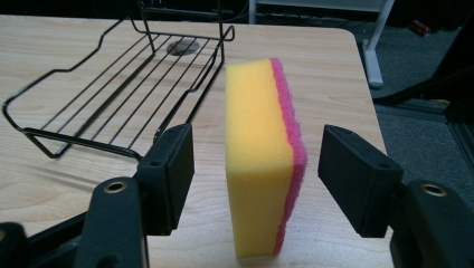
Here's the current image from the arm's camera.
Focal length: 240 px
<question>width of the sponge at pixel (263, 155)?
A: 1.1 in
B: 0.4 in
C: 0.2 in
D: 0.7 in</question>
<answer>A: 1.1 in</answer>
